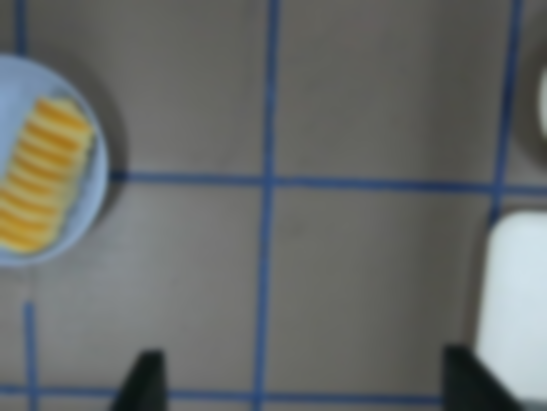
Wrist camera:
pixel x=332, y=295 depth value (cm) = 49
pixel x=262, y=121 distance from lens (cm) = 45
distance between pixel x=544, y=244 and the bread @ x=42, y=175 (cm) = 51
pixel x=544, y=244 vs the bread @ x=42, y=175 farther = pixel x=544, y=244
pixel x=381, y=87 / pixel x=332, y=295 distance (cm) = 22
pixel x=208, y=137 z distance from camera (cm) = 46
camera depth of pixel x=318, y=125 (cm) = 46
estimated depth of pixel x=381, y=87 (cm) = 45
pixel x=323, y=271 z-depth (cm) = 48
